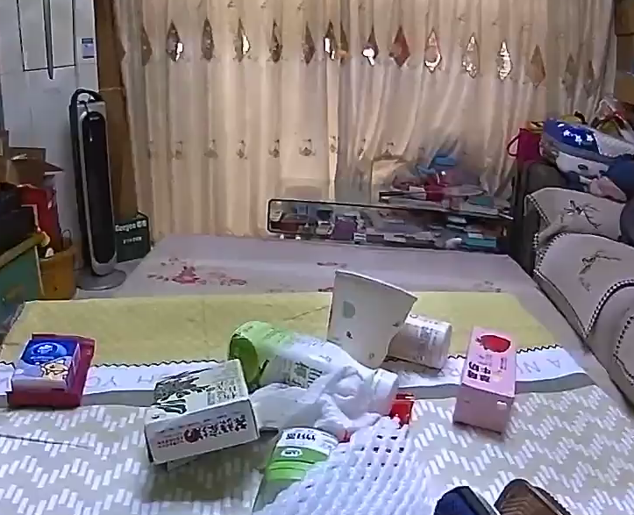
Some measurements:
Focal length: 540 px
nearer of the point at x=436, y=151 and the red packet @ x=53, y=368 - the red packet @ x=53, y=368
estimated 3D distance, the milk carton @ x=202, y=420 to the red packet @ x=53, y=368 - 19.8 centimetres
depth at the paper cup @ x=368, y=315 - 50.1 centimetres
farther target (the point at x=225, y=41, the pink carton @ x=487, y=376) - the point at x=225, y=41
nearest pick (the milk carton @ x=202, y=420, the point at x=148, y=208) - the milk carton @ x=202, y=420
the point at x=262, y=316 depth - 60.3 centimetres
